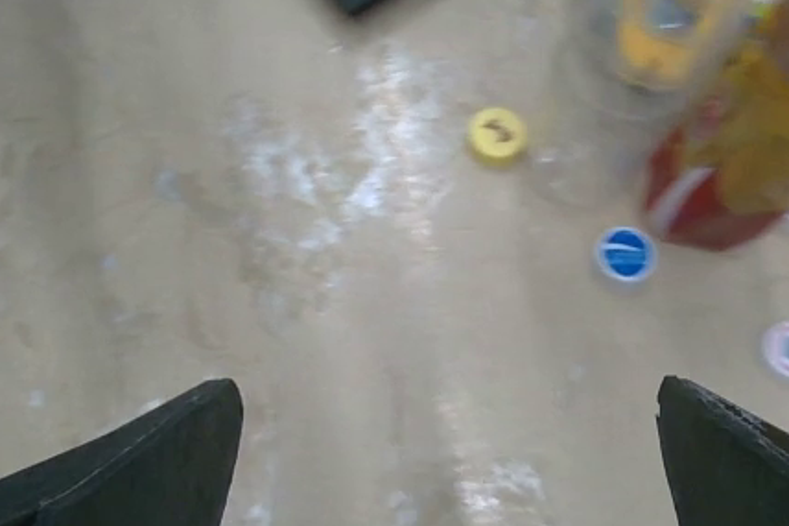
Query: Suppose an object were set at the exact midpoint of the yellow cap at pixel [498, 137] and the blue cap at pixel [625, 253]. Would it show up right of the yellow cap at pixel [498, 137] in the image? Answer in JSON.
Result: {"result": "yes"}
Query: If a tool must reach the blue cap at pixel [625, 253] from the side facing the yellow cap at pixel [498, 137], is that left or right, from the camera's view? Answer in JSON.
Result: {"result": "left"}
